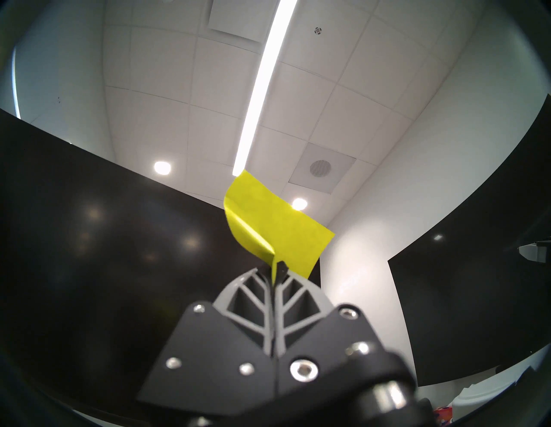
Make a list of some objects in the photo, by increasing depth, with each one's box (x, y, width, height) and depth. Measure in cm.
1. linear ceiling light: [233, 0, 64, 176]; 121.2 cm
2. square ceiling vent: [208, 0, 69, 43]; 135.0 cm
3. square ceiling vent: [289, 143, 66, 50]; 240.3 cm
4. round ceiling light: [154, 161, 17, 14]; 248.8 cm
5. round ceiling light: [292, 198, 16, 13]; 287.3 cm

